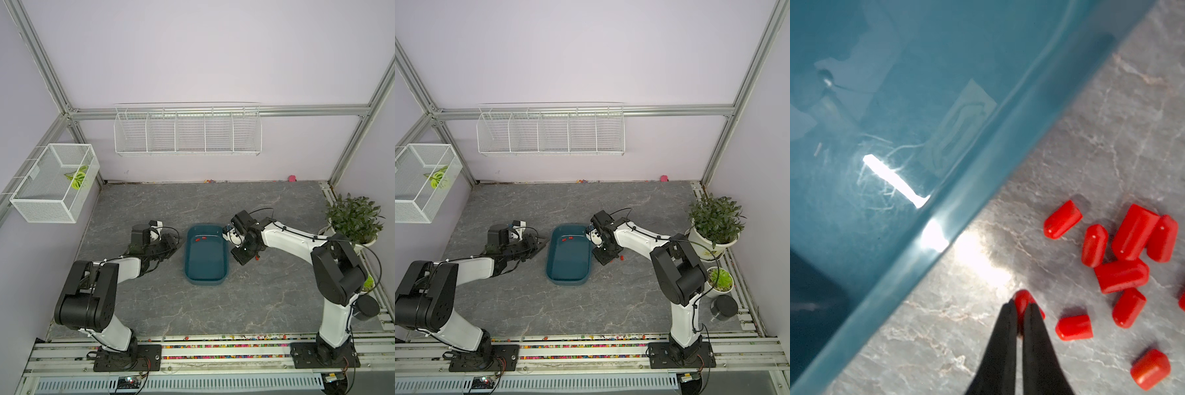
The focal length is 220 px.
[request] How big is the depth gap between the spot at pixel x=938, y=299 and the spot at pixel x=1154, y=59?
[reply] about 48mm
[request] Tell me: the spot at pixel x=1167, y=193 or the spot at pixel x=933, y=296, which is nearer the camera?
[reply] the spot at pixel x=1167, y=193
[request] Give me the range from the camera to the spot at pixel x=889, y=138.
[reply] about 107mm
